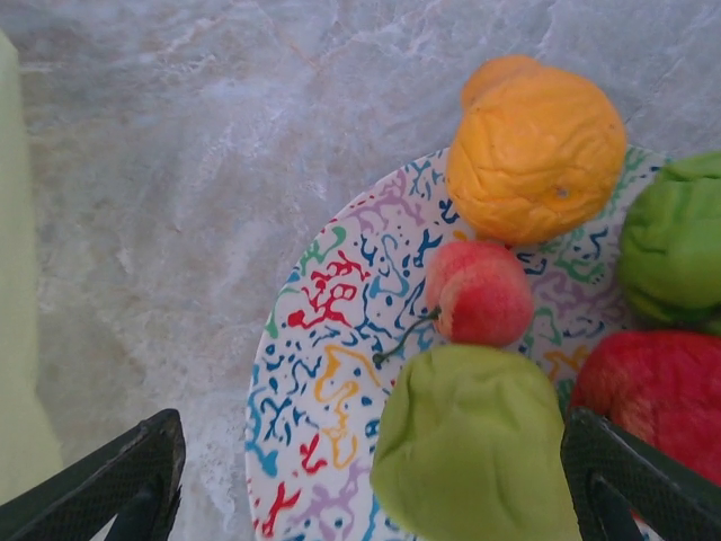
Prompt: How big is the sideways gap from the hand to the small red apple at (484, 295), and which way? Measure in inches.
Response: 1.5 inches right

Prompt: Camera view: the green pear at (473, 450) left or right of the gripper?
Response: right

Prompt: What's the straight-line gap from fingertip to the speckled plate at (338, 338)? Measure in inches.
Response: 3.7 inches

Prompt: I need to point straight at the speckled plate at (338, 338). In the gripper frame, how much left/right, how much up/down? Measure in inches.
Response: 0.6 inches left and 1.4 inches down

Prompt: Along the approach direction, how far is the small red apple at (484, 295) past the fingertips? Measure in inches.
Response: 2.4 inches

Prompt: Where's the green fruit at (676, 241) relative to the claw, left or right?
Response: right

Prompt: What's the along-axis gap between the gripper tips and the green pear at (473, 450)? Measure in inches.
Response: 0.5 inches

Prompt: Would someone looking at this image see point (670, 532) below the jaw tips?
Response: yes

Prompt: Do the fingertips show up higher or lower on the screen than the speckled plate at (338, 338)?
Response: lower

